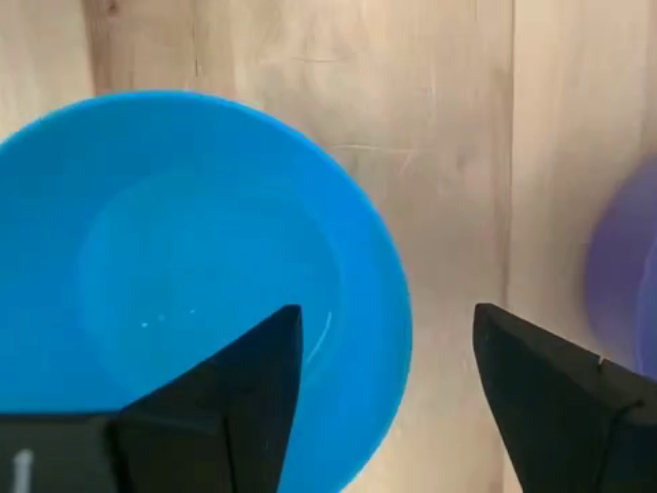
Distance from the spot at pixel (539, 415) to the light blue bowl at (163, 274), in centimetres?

around 12.2 centimeters

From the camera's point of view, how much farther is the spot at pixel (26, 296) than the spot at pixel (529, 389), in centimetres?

around 5.5 centimeters

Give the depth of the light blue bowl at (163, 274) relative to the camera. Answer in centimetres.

around 15.2 centimeters

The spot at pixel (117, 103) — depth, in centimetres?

around 10.0 centimeters

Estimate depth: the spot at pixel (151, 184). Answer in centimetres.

around 14.5 centimeters

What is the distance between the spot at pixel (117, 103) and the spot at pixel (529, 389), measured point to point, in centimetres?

around 10.3 centimeters

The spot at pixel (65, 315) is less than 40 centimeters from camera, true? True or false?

true

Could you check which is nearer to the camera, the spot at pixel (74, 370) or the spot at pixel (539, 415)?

the spot at pixel (539, 415)

